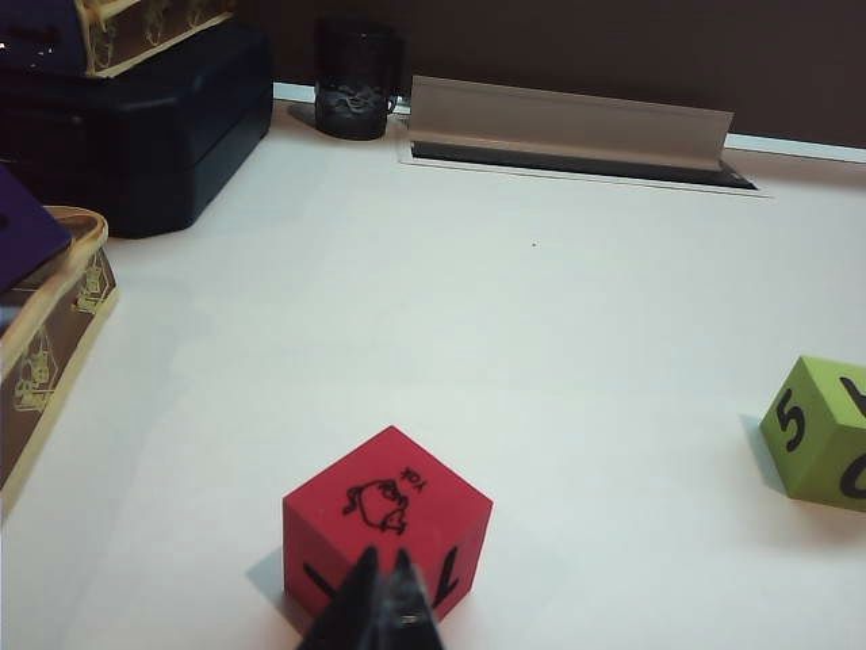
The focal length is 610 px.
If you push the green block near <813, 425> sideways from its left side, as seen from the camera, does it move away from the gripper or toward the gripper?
away from the gripper
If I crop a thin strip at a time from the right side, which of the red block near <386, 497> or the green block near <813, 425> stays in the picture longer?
the red block
